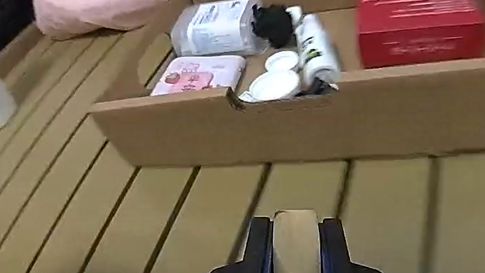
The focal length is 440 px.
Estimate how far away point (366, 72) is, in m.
0.243
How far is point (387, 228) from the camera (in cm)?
24.8
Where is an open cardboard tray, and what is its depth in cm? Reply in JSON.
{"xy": [323, 119], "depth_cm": 26.6}
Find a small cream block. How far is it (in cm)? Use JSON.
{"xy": [296, 258], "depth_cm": 10.1}
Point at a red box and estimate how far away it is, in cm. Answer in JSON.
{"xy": [422, 20], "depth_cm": 32.4}
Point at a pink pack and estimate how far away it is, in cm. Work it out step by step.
Location: (201, 75)
Opposite edges: (160, 77), (242, 71)
Size in pixels = √((242 - 160)² + (77 - 71)²) = 82 px
Real size ≈ 7.6 cm
Distance from the camera = focal length × real size / size in pixels = 440 × 7.6 / 82 = 40.8 cm
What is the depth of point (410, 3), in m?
0.345
